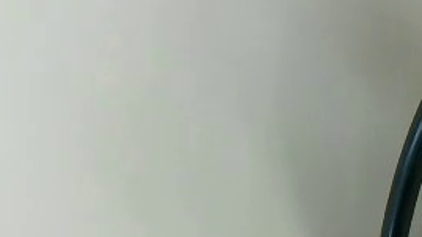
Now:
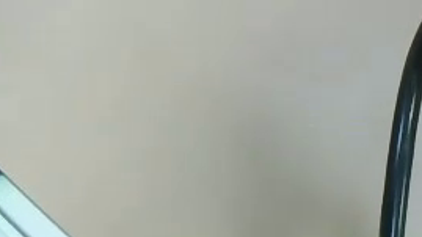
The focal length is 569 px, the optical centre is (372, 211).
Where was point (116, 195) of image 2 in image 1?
out of view
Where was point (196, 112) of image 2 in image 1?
out of view
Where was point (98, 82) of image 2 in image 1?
out of view
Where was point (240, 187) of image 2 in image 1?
out of view
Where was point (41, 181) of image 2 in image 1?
out of view
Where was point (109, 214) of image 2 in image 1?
out of view
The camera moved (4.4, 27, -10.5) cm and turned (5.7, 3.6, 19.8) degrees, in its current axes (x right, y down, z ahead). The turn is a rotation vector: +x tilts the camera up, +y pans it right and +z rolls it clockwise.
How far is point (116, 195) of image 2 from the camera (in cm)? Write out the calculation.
Same point in image 1: out of view, so can't triangulate
Depth ≈ 28.5 cm
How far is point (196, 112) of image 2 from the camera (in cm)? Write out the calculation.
Same point in image 1: out of view, so can't triangulate
Depth ≈ 28.2 cm
